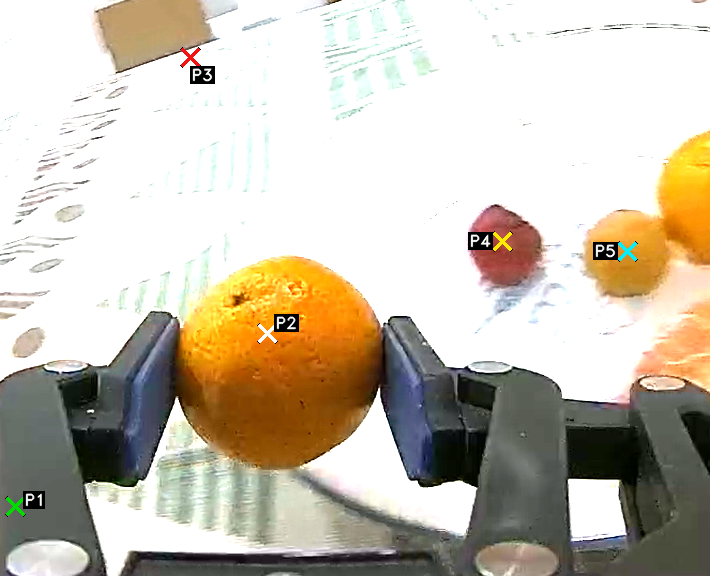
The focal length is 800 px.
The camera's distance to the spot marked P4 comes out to 23.3 cm.
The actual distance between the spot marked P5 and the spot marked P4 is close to 3.8 cm.
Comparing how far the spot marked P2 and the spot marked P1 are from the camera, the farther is the spot marked P2.
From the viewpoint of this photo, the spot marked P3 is 48.4 cm away.
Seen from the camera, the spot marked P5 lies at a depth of 21.2 cm.
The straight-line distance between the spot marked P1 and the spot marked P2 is 5.4 cm.
